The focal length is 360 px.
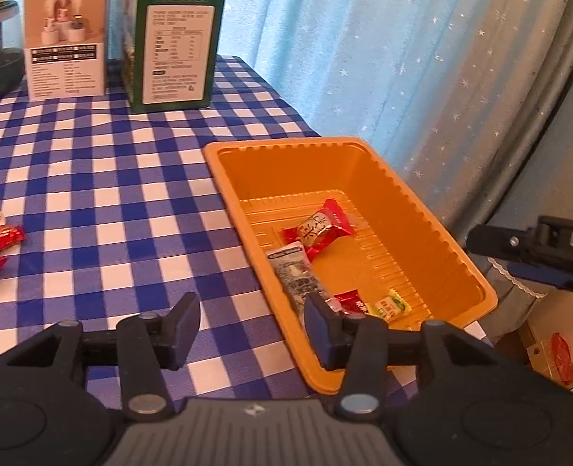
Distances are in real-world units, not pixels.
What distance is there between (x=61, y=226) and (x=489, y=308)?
1.391ft

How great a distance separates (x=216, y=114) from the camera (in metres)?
0.529

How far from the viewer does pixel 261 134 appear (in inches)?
20.21

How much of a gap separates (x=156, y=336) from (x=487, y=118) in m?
1.193

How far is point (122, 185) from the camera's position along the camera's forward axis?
0.377 meters

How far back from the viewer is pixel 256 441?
2.09 inches

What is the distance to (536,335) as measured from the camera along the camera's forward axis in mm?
1157

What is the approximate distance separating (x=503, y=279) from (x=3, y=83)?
1454 mm

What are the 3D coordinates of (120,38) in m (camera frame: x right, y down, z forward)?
(-0.261, -0.311, 0.474)

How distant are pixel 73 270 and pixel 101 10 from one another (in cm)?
38.8

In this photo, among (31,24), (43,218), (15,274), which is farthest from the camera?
(31,24)

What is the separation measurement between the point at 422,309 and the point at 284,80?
28.05 inches

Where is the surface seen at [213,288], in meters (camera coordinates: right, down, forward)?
(-0.066, 0.050, 0.322)

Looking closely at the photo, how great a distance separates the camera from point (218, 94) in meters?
0.579

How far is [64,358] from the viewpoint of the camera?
71 millimetres

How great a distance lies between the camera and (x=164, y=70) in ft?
1.494

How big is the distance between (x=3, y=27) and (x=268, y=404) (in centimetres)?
68.3

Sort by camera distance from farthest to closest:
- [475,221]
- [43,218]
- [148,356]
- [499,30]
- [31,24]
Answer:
[475,221], [499,30], [31,24], [43,218], [148,356]

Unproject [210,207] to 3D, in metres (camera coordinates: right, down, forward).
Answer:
(-0.084, -0.029, 0.393)

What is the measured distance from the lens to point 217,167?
1.113 ft

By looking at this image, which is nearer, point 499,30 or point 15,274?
point 15,274

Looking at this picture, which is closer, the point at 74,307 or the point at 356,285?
the point at 74,307

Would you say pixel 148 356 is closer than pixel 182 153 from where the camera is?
Yes
